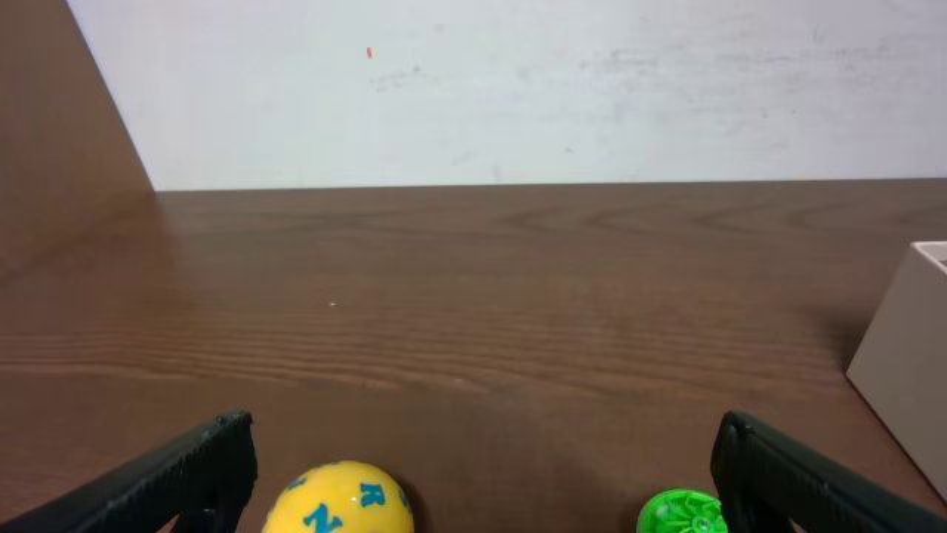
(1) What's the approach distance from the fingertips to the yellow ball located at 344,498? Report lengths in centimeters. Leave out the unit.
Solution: 6.5
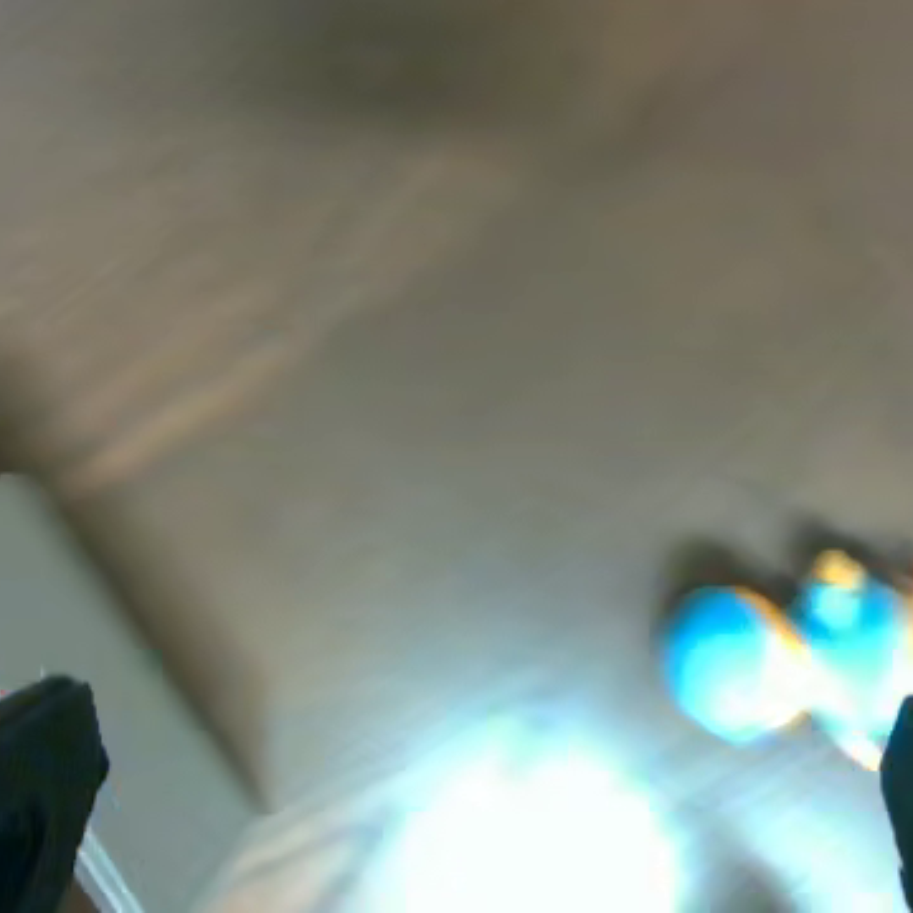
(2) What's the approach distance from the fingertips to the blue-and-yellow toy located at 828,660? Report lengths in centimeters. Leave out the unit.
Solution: 17.4
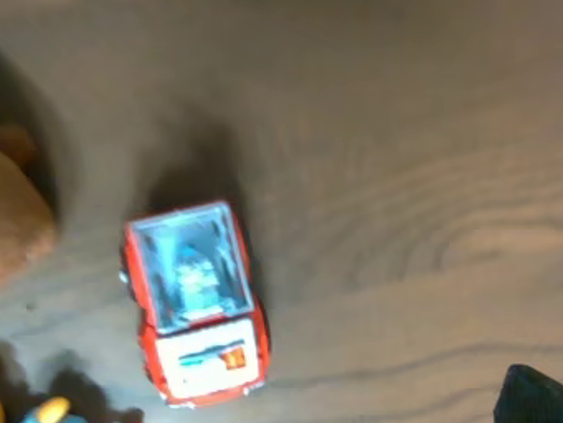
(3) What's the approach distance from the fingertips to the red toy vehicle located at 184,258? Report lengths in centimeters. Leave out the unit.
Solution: 11.4
